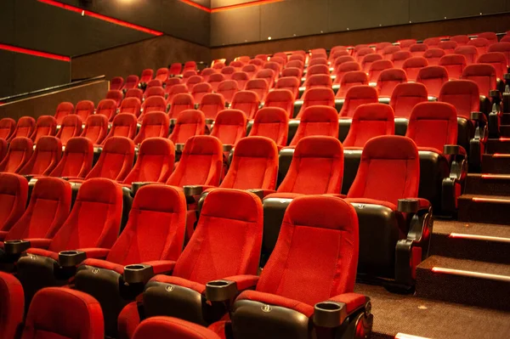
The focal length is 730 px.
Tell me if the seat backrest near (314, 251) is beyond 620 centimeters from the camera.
No.
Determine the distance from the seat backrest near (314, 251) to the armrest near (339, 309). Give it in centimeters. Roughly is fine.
Somewhere around 52 centimeters.
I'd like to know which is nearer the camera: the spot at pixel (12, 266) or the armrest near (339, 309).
The armrest near (339, 309), I think.
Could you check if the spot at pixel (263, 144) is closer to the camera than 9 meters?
Yes.
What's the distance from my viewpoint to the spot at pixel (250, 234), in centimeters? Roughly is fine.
About 360 centimeters.
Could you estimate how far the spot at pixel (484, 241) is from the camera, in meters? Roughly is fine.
Around 3.92 meters.
